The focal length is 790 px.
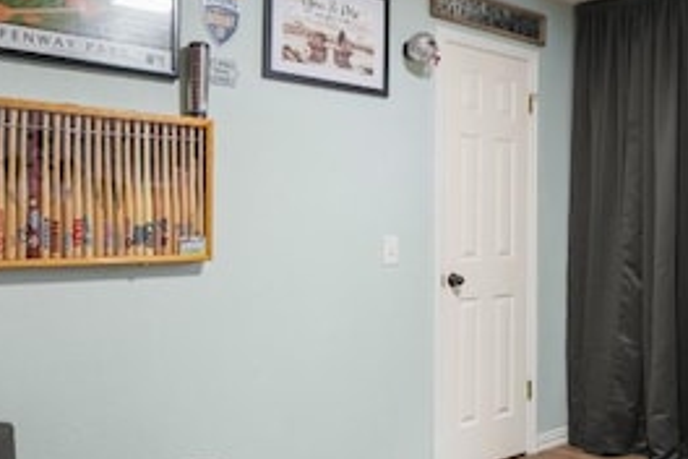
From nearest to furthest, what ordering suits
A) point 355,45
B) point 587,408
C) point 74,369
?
1. point 74,369
2. point 355,45
3. point 587,408

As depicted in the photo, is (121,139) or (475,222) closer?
(121,139)

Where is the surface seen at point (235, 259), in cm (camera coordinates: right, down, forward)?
(-39, 11, 316)

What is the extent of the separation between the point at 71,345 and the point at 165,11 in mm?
1197

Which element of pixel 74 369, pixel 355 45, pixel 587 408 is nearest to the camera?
pixel 74 369

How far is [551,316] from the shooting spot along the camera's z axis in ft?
14.4

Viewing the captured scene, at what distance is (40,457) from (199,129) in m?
1.21

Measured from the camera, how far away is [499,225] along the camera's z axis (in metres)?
4.14

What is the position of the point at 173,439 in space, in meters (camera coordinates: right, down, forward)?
(-0.59, 0.75, 3.00)

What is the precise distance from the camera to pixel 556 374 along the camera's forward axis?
442 centimetres

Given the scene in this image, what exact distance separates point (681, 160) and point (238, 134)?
2258 millimetres

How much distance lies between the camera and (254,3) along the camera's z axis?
320 cm

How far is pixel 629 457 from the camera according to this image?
4.09m

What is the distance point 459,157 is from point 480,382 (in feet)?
3.81

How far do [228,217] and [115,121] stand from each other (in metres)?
0.54

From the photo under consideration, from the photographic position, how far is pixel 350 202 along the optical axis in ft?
11.5

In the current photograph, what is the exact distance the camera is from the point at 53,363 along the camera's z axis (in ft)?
9.09

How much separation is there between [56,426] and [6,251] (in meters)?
0.59

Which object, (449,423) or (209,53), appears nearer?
(209,53)

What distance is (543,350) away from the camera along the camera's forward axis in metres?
4.35

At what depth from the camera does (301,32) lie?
3.32 metres

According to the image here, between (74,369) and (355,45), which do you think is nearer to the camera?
(74,369)

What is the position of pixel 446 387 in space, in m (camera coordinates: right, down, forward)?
(0.52, 0.78, 3.88)
